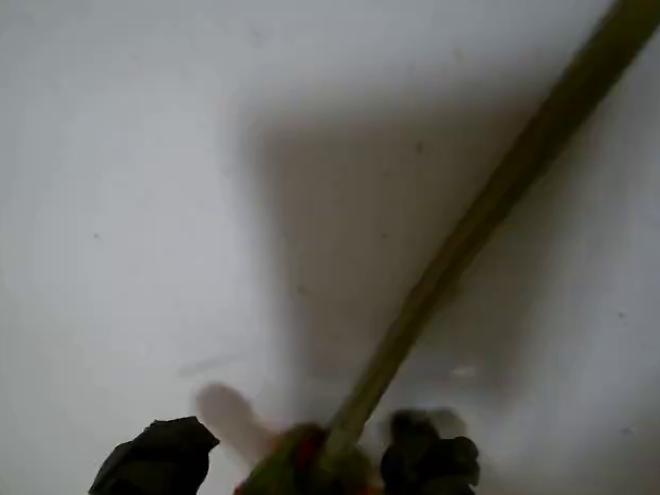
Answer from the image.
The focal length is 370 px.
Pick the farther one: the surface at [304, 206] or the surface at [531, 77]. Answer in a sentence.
Of the surface at [304, 206] and the surface at [531, 77], the one with the larger depth is the surface at [304, 206].
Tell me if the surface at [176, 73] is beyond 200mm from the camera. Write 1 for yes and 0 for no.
0
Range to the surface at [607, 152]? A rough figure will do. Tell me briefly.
The surface at [607, 152] appears at a camera distance of 79mm.
